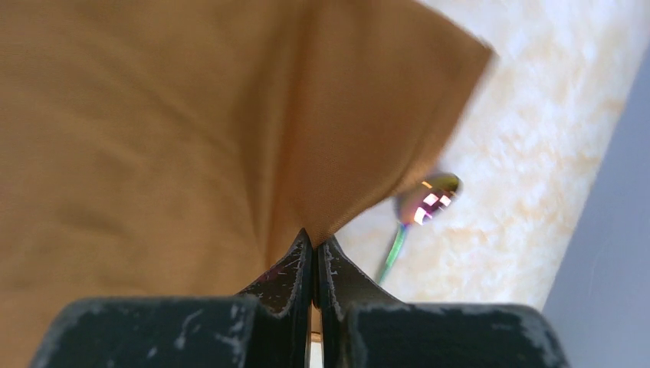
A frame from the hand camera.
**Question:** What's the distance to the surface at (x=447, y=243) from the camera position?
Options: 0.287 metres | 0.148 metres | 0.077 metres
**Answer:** 0.287 metres

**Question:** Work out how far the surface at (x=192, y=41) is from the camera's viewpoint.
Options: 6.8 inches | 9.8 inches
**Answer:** 6.8 inches

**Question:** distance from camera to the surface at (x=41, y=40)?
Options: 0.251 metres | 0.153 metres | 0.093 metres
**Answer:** 0.153 metres

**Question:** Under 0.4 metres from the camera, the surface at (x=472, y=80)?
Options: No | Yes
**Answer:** Yes

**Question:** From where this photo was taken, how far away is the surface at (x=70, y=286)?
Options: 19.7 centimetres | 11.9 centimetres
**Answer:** 19.7 centimetres

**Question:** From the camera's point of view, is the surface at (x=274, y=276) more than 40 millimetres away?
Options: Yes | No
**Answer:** Yes

